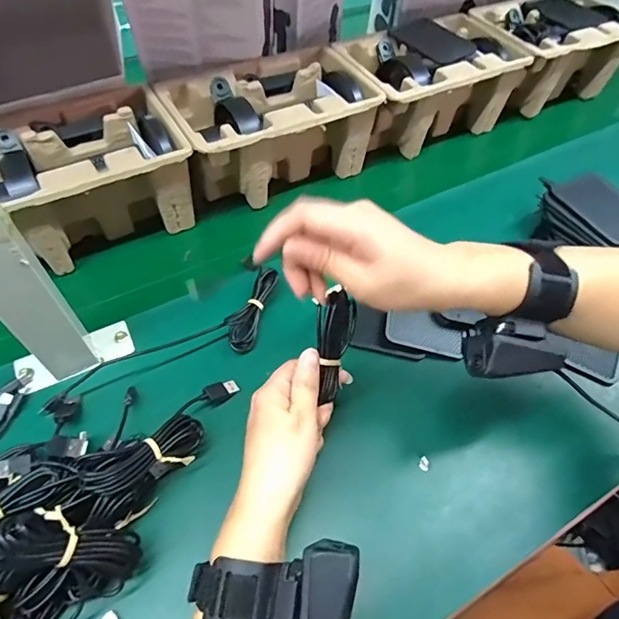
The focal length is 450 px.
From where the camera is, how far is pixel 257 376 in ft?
1.344

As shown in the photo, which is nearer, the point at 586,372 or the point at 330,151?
the point at 586,372

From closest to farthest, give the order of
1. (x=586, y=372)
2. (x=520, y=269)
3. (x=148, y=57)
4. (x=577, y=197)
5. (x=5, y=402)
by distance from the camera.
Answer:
(x=520, y=269) → (x=5, y=402) → (x=586, y=372) → (x=577, y=197) → (x=148, y=57)

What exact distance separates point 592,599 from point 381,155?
529mm

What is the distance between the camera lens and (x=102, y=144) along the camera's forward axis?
49.0cm

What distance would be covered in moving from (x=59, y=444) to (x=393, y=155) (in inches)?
20.32

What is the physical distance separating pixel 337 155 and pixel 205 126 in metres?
0.166

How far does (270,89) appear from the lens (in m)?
0.559

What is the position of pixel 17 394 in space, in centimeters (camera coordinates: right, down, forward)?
(-25.1, 7.3, 38.6)

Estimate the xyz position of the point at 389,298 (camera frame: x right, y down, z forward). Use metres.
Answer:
(0.050, -0.007, 0.278)

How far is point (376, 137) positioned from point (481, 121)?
0.541ft

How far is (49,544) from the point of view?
0.260m

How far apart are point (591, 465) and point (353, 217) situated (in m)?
0.315

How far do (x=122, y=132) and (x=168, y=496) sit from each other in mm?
378

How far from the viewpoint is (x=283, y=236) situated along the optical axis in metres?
0.279

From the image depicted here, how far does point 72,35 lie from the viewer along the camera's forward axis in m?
0.557

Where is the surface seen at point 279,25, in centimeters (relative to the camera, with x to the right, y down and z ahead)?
(-4.3, -39.8, 62.9)

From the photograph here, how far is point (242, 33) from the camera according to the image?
53.8 centimetres

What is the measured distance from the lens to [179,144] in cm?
45.3

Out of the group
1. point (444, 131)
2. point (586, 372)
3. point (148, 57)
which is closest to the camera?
point (586, 372)

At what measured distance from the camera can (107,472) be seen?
0.298 meters

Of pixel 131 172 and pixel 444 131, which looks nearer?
pixel 131 172

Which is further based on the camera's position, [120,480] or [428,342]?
[428,342]
